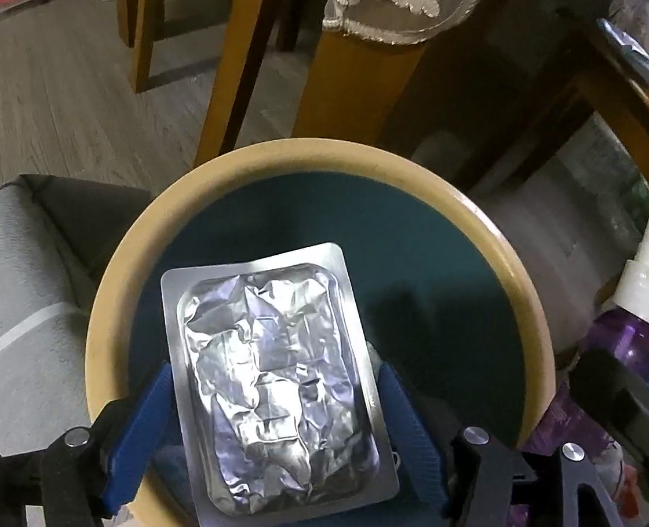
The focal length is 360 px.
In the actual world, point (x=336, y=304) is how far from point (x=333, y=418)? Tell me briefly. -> The distance from point (x=336, y=304) to point (x=333, y=418) is 4cm.
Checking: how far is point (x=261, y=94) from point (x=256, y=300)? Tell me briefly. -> The distance of point (x=261, y=94) from point (x=256, y=300) is about 64cm.
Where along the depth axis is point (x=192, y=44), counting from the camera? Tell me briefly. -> Point (x=192, y=44) is at a depth of 70cm.
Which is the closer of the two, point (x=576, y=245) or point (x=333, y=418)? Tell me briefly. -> Between point (x=333, y=418) and point (x=576, y=245), the nearer to the camera turns out to be point (x=333, y=418).
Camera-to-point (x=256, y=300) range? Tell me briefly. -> In camera coordinates, point (x=256, y=300) has a depth of 12cm.
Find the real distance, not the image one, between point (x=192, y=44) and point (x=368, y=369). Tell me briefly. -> The actual distance between point (x=192, y=44) and point (x=368, y=369) is close to 87cm.
